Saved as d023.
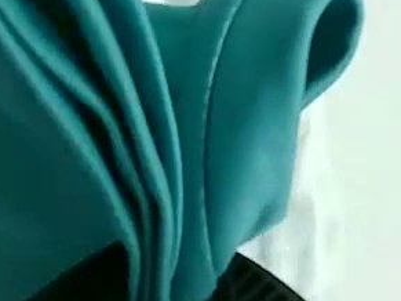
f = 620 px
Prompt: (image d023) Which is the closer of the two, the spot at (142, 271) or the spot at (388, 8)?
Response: The spot at (142, 271)

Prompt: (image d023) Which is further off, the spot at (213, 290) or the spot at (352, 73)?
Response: The spot at (352, 73)

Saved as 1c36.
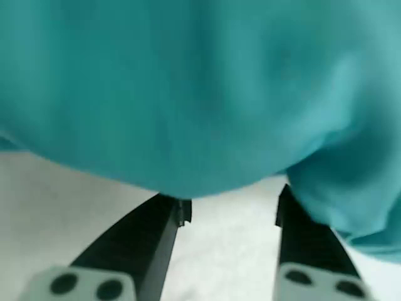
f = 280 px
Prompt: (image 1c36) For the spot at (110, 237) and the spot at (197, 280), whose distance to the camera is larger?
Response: The spot at (197, 280)

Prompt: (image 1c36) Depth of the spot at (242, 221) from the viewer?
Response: 0.149 m

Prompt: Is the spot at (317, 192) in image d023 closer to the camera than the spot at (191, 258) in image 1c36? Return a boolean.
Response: False

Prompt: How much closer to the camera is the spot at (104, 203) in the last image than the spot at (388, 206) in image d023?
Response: 0.164 m

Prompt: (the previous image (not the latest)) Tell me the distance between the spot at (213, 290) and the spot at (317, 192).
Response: 0.172 m

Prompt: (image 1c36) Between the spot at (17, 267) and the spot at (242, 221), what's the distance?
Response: 0.117 m

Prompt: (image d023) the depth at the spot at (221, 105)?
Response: 0.127 m

